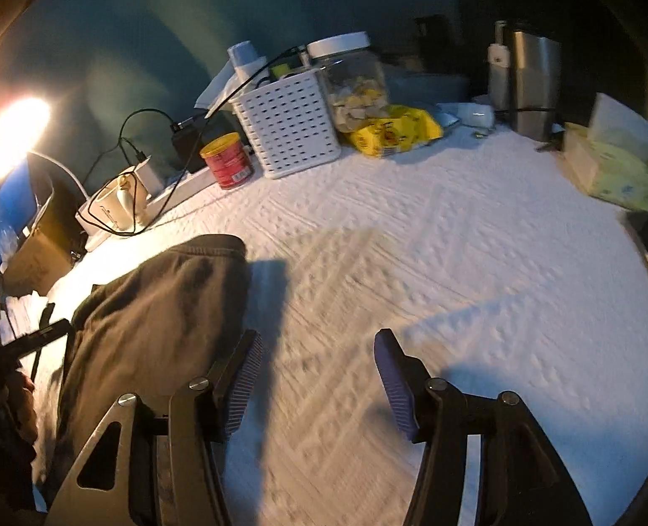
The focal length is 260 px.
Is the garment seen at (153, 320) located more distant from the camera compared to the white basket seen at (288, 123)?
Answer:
No
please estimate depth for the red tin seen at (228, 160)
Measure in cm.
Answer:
~29.3 centimeters
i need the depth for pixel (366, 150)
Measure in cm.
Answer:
~26.8 centimeters
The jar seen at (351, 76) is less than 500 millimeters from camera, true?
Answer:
Yes
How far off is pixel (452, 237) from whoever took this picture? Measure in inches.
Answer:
~6.9 inches
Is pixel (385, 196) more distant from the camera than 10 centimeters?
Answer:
Yes
